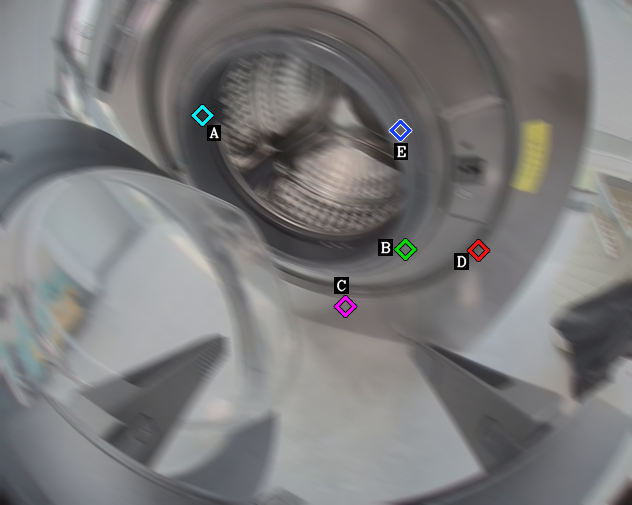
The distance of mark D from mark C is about 11 inches.
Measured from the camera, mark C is 15 inches away.
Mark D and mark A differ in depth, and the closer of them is mark D.
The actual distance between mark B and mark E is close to 5 inches.
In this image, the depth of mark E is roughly 5 inches.
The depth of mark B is 8 inches.
